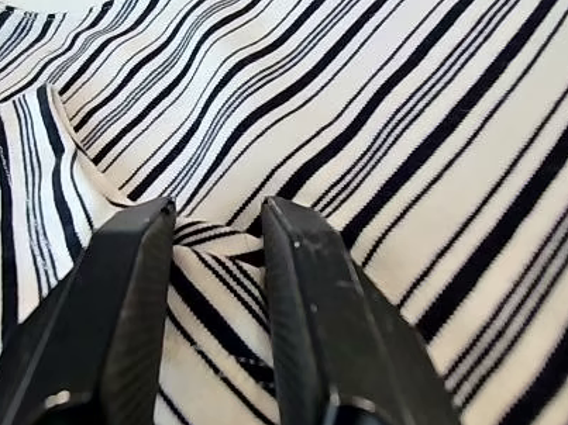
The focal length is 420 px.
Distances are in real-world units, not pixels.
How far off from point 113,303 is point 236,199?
0.053 meters

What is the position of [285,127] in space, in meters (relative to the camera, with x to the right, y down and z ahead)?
(0.000, -0.024, 0.121)

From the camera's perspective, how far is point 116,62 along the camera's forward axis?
0.137m

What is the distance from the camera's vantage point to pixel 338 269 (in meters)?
0.069

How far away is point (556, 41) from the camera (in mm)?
116

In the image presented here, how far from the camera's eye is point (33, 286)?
97mm

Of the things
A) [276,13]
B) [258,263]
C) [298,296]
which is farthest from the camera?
[276,13]

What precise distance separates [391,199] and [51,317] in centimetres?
7.7

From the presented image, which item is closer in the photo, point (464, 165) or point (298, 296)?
point (298, 296)

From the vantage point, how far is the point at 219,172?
11.7 centimetres

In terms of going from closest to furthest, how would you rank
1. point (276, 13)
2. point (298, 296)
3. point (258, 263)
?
1. point (298, 296)
2. point (258, 263)
3. point (276, 13)

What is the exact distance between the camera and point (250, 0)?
0.479 feet

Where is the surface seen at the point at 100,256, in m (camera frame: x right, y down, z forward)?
(-0.029, 0.007, 0.065)

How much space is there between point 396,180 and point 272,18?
73mm

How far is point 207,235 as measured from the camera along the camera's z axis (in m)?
0.099

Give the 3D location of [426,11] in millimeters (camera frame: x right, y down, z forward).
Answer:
(42, -60, 130)

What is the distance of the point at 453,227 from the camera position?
98 millimetres

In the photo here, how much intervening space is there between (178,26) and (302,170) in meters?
0.078

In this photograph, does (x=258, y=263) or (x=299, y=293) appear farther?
(x=258, y=263)

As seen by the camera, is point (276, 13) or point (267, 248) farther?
point (276, 13)

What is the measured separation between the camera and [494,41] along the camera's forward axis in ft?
0.394

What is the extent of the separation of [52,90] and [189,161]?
6.1cm
